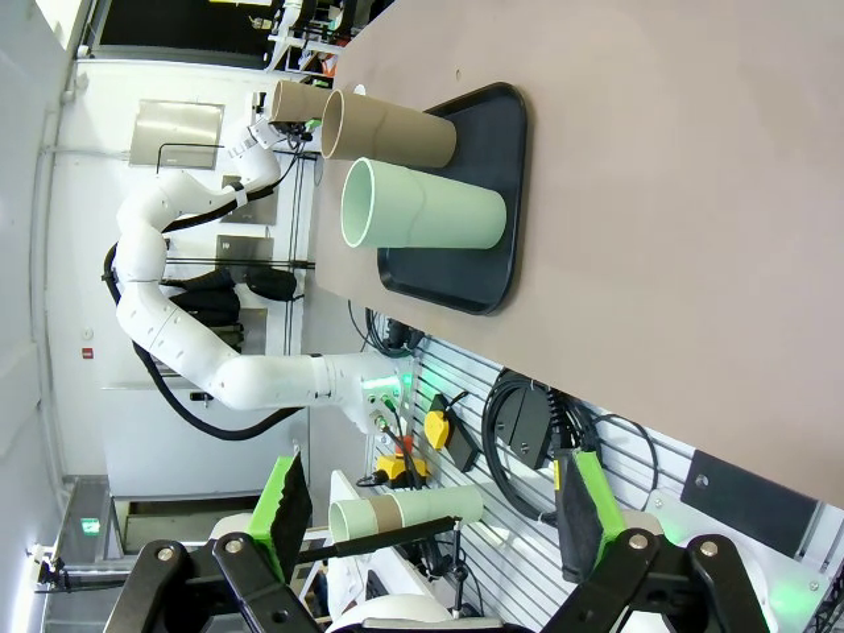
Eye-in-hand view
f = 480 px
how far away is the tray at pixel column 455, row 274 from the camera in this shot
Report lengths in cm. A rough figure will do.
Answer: Roughly 59 centimetres
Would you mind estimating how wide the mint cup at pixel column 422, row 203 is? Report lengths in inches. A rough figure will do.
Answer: Roughly 3 inches
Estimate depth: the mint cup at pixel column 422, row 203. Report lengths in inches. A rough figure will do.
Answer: Roughly 17 inches
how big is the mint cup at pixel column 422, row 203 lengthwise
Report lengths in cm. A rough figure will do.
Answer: Roughly 18 centimetres
